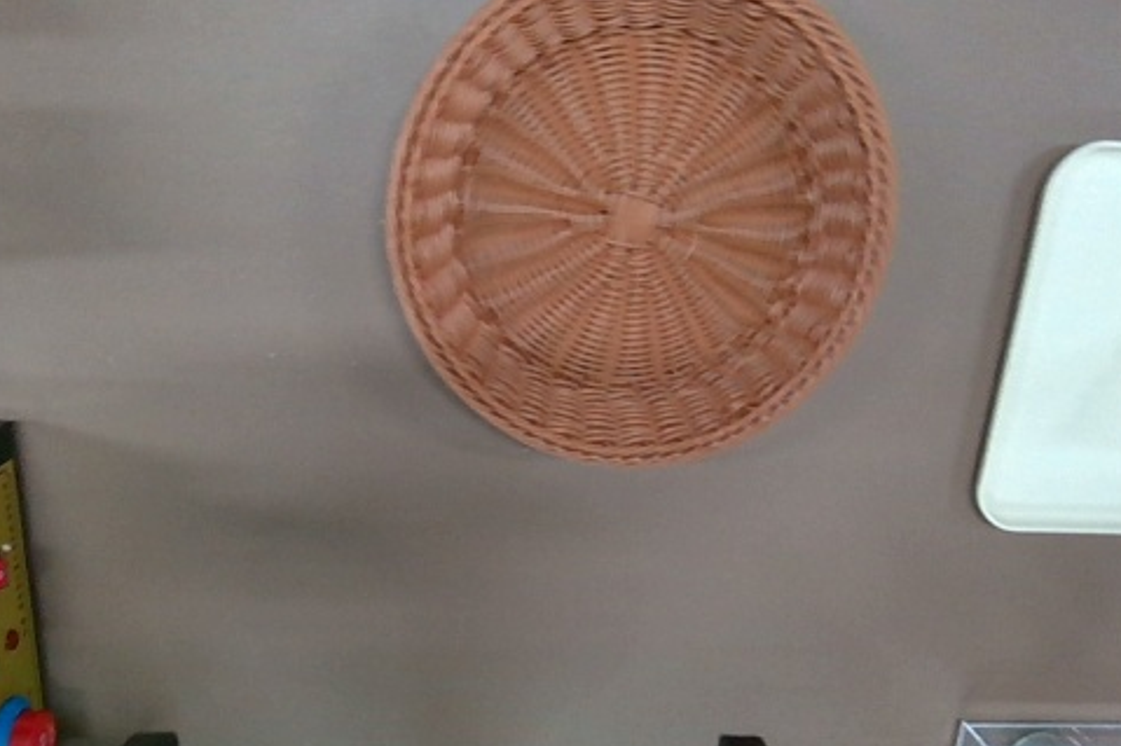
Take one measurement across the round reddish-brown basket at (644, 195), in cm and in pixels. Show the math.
Physical size ≈ 28.9 cm
Edge pixels: (389, 202), (892, 202)
Size in the image = 892 − 389 = 503 px
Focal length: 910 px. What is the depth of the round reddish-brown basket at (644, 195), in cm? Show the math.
Distance = focal length × physical size ÷ size in the image = 910 × 28.9 ÷ 503 = 52.3 cm
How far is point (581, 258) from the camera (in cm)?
56.9
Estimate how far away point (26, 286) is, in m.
0.57
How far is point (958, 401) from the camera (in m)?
0.62
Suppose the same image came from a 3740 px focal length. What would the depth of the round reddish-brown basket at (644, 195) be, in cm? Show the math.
Distance = focal length × physical size ÷ size in the image = 3740 × 28.9 ÷ 503 = 214.9 cm
